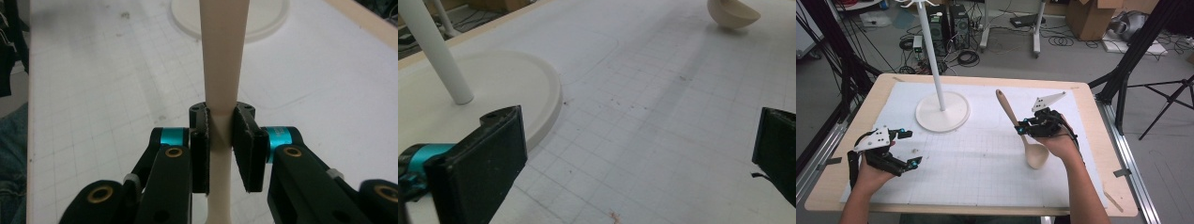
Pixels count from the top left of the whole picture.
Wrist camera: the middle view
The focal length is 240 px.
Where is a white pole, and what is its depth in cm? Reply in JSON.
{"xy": [428, 41], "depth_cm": 20.4}
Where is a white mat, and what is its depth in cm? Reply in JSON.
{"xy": [668, 114], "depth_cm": 25.5}
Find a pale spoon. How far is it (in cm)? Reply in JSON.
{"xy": [734, 15], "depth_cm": 39.0}
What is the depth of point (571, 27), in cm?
43.1
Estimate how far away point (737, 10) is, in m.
0.40
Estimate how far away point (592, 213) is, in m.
0.17
